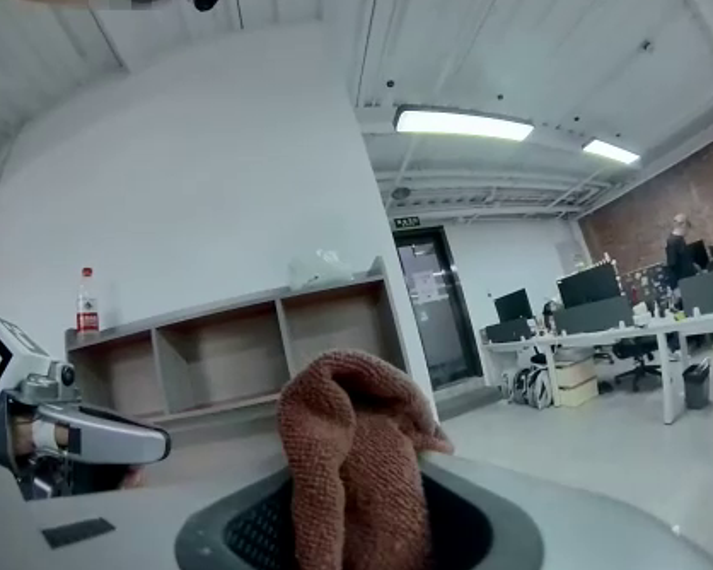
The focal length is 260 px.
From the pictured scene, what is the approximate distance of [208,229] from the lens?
0.719 m

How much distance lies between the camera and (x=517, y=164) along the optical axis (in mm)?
2990

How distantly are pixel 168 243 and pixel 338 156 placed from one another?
0.614 metres

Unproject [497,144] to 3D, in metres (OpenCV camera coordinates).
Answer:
(1.572, -1.640, 2.609)

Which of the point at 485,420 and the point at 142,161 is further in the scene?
the point at 485,420

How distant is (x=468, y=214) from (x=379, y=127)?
2.269 metres

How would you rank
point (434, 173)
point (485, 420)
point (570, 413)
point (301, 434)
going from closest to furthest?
point (301, 434) < point (570, 413) < point (485, 420) < point (434, 173)

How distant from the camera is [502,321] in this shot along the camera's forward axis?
3.148 metres

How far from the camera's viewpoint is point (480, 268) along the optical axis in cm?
379.8

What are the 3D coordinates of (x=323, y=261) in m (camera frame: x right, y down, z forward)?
(-0.077, -0.054, 0.597)

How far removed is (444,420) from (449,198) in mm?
2974

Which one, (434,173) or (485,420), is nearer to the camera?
(485,420)

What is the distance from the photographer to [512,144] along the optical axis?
8.574ft

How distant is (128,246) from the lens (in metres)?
0.671

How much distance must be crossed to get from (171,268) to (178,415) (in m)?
0.429

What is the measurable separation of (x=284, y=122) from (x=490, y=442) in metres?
2.661

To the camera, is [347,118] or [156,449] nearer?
[156,449]

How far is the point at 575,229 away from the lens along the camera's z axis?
4.319 m

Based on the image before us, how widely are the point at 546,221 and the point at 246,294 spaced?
17.840 ft

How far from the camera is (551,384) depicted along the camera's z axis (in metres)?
2.242

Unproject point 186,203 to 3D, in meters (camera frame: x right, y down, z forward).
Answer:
(-0.536, -0.273, 0.735)

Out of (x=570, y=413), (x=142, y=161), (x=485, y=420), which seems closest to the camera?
(x=142, y=161)

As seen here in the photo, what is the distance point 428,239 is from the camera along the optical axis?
387.8 centimetres
